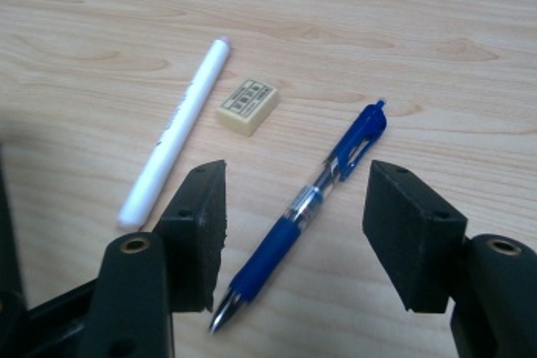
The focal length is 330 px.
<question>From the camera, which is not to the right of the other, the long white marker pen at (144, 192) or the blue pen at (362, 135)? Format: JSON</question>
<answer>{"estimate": "the long white marker pen"}</answer>
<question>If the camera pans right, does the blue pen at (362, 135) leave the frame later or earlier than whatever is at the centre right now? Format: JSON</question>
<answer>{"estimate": "later"}</answer>
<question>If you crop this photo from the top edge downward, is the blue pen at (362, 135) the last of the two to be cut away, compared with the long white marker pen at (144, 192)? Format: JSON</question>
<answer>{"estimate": "no"}</answer>
